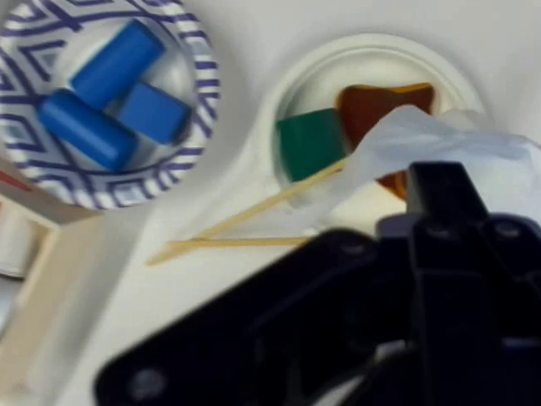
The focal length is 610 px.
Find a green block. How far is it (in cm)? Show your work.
Position in the image: (309, 132)
Opposite edges: (280, 152), (342, 137)
Apparent size = √((342 − 280)² + (152 − 137)²) = 64 px
Actual size ≈ 4.0 cm
Depth = focal length × actual size ÷ apparent size = 610 × 4.0 ÷ 64 = 38.1 cm
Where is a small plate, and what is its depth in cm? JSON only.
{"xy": [75, 13], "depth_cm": 40.9}
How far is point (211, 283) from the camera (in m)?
0.42
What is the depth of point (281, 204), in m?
0.41
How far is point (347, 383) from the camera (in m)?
0.12
